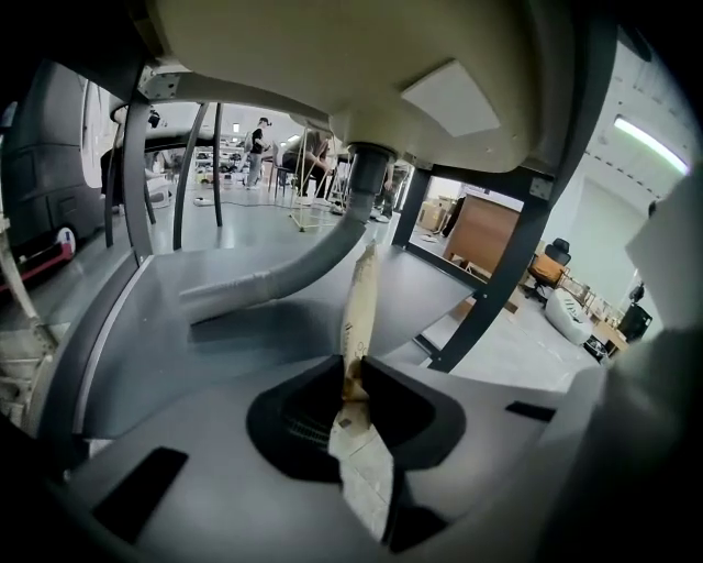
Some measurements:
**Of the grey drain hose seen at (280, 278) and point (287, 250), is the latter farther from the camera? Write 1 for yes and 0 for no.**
1

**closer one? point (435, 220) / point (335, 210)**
Point (335, 210).

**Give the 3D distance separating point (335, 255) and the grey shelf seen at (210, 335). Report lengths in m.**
It comes to 0.151 metres.

